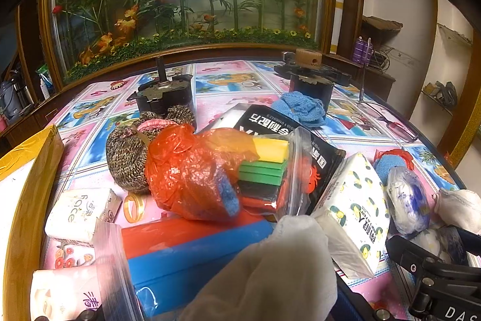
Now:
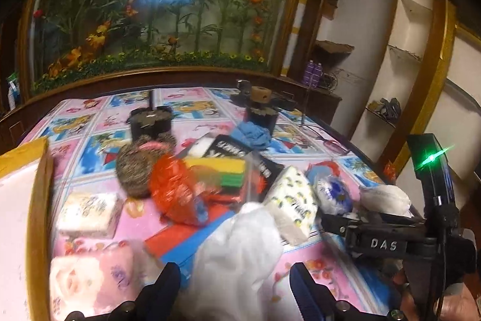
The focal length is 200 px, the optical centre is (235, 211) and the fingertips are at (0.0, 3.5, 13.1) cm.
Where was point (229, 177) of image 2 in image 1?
[264, 168]
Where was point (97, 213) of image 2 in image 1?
[83, 217]
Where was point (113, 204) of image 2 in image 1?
[104, 205]
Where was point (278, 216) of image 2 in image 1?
[336, 239]
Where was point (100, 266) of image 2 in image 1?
[74, 290]
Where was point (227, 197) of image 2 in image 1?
[258, 201]
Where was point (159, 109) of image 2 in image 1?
[176, 79]
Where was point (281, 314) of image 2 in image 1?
out of view
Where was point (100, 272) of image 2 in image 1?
[74, 297]
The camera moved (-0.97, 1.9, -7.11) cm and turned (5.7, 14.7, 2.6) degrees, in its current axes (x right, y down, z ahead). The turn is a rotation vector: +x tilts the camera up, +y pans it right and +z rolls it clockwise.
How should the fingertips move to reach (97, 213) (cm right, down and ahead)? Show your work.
Same point in image 1: (83, 217)
Lens distortion: too large to triangulate
Depth ≈ 15.4 cm
Right of the camera ≈ -12.8 cm
Down from the camera ≈ 0.2 cm
From the fingertips = (right, down, depth) - fingertips = (-12.8, 0.2, 15.4) - (0.0, 3.5, 13.1) = (-12.8, -3.3, 2.3) cm
If I closed now, would that point be between the fingertips? no
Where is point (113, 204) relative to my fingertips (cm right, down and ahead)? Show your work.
Same point in image 1: (104, 205)
Lens distortion: significant, but it mostly cancels in the depth
Corrected for the turn = (104, 205) rotated by (-5.7, -14.7, -2.6) degrees = (13, 235)
Shift in x = 13 - 113 = -100 px
Pixels from centre = 13 - 235 = -222 px
Depth = (focal length × move right - pixels from centre × move ahead) / shift = (200 × (-0.97) - (-222) × (-7.11)) / (-100) = (-194 - 1578.42) / (-100) = -1772.42 / (-100) = 17.7 cm
Right of the camera ≈ -12.4 cm
Down from the camera ≈ -0.7 cm
From the fingertips = (right, down, depth) - fingertips = (-12.4, -0.7, 17.7) - (0.0, 3.5, 13.1) = (-12.4, -4.2, 4.6) cm
If I closed now, would that point be between the fingertips? no
